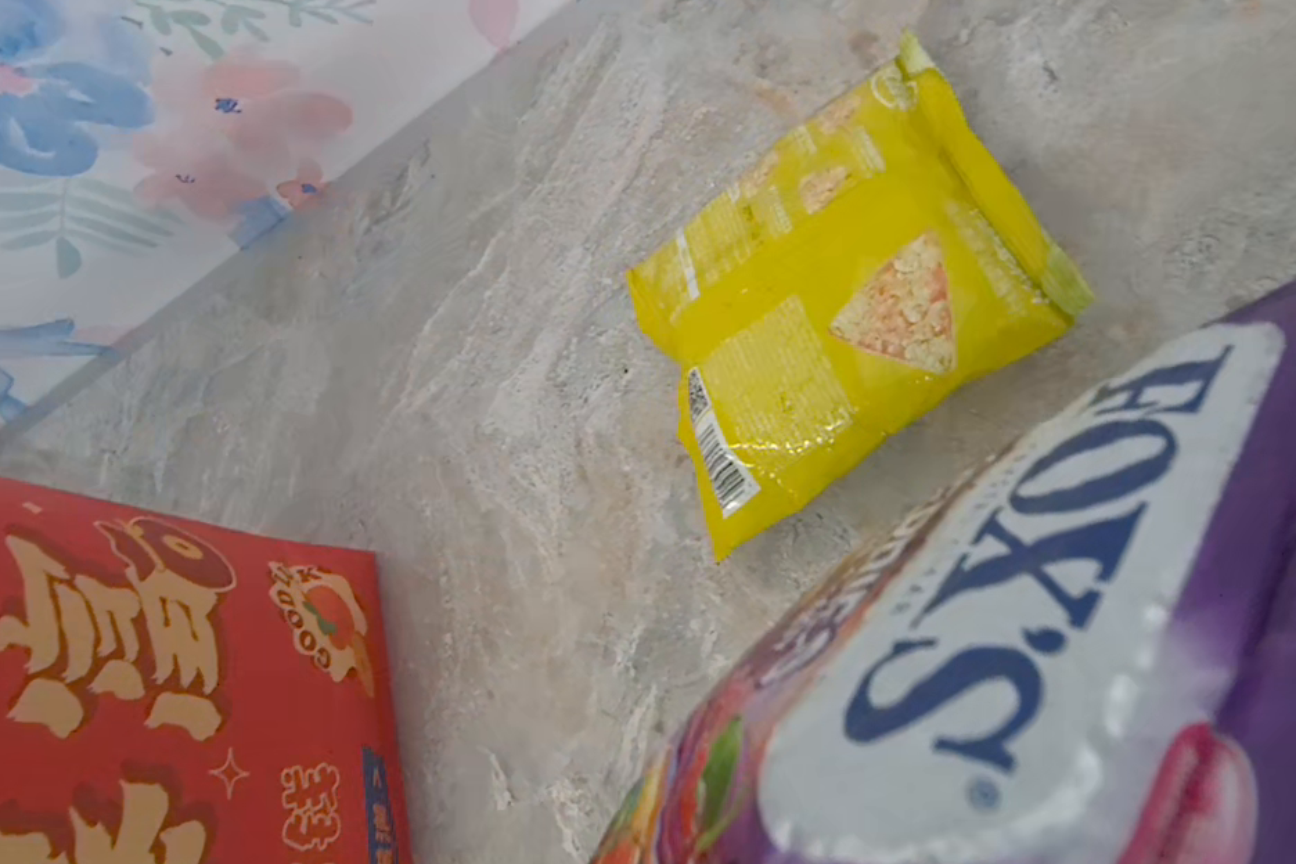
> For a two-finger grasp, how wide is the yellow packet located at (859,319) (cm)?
12.9 cm
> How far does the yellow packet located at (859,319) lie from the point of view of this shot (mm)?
300 mm
